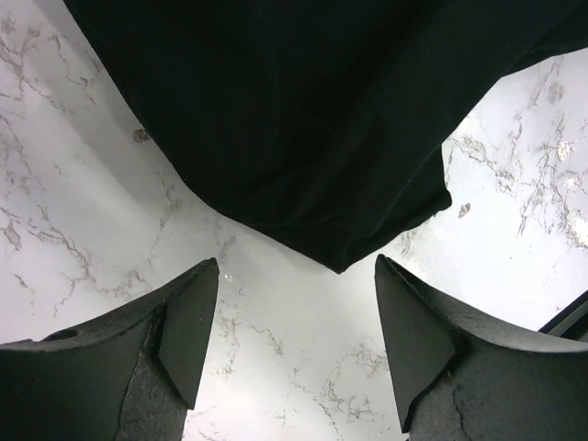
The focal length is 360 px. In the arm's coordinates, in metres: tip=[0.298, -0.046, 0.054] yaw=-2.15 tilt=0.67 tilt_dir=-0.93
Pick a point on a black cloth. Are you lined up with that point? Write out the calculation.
Black cloth: at (303, 114)
Spot straight below the gripper: (274, 236)
Error right in the picture ≈ 0.017 m
Error up in the picture ≈ 0.062 m
Picture right, in the arm's axes = (cos(yaw), sin(yaw)) = (cos(-2.15), sin(-2.15)) = (-0.547, -0.837)
Picture up, in the arm's axes = (-sin(yaw), cos(yaw)) = (0.837, -0.547)
Move = error right * picture right + error up * picture up = 0.017 * (-0.547, -0.837) + 0.062 * (0.837, -0.547) = (0.043, -0.048) m
Goal = tip + move = (0.298, -0.046) + (0.043, -0.048) = (0.341, -0.094) m
Length of the move = sqrt(0.043^2 + (-0.048)^2) = 0.064 m
Lined up (within 0.02 m)? 0.064 >= 0.02, so no
